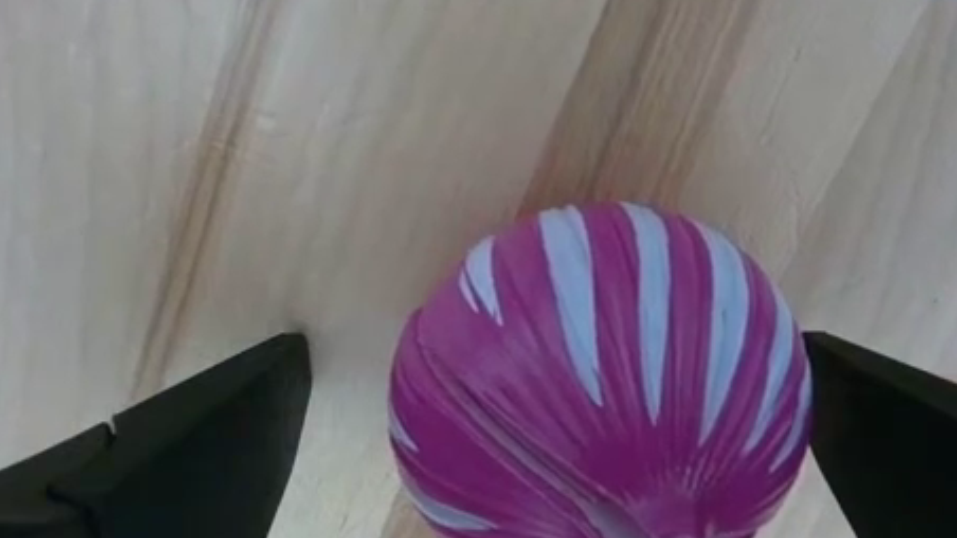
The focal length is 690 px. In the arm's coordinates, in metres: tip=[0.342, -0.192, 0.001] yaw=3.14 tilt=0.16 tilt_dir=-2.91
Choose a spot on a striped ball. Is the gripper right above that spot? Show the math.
Striped ball: pixel (598, 401)
Spot straight below the gripper: (555, 369)
Offset right in the image ≈ -0.003 m
Offset up in the image ≈ 0.013 m (measured parallel to the ground, though from here the point appears below the landing spot)
Image right, in the arm's axes = (cos(yaw), sin(yaw)) = (cos(3.14), sin(3.14)) = (-1.000, 0.002)
Image up, in the arm's axes = (-sin(yaw), cos(yaw)) = (-0.002, -1.000)
Move = offset right * image right + offset up * image up = -0.003 * (-1.000, 0.002) + 0.013 * (-0.002, -1.000) = (0.003, -0.013) m
Target = tip + move = (0.342, -0.192) + (0.003, -0.013) = (0.345, -0.205) m
Length of the move = sqrt(0.003^2 + (-0.013)^2) = 0.013 m
Lined up (within 0.02 m)? 0.013 < 0.02, so yes
